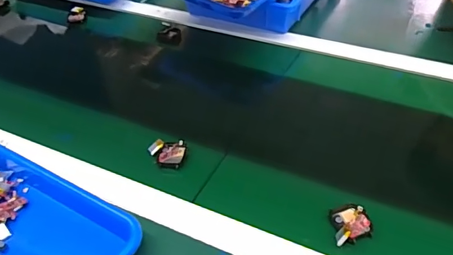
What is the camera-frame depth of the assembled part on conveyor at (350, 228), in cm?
48.9
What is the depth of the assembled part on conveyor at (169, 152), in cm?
58.7
